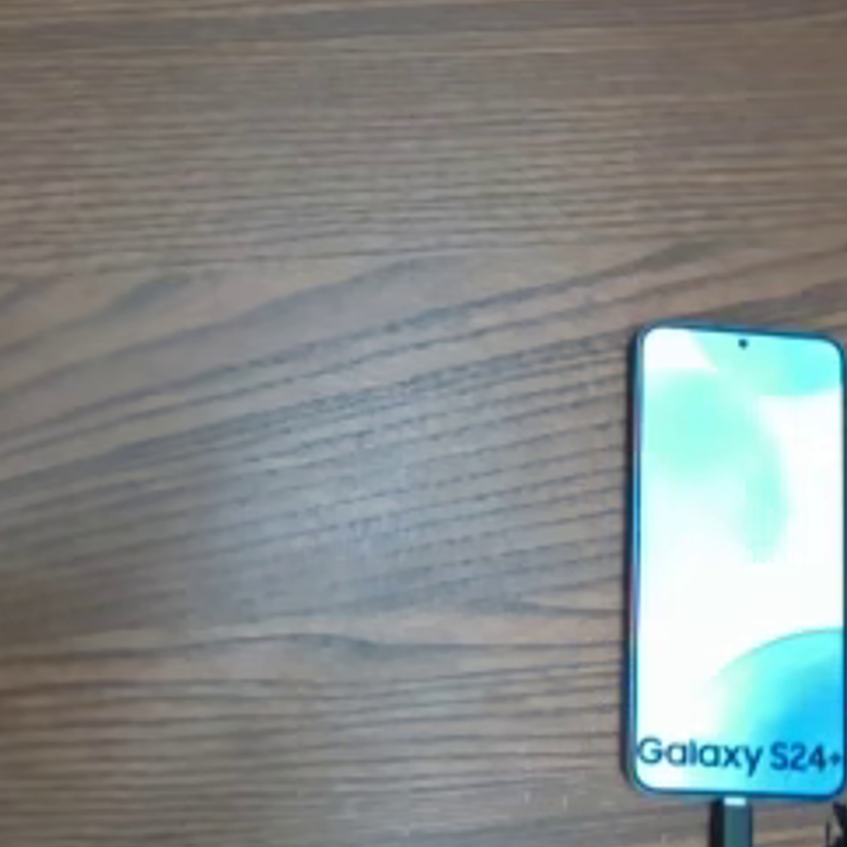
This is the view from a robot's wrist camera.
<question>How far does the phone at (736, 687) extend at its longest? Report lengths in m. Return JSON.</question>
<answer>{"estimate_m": 0.157}</answer>
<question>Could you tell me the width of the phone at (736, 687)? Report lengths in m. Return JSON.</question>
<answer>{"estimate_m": 0.075}</answer>
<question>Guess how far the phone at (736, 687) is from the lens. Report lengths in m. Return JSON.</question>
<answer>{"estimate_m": 0.377}</answer>
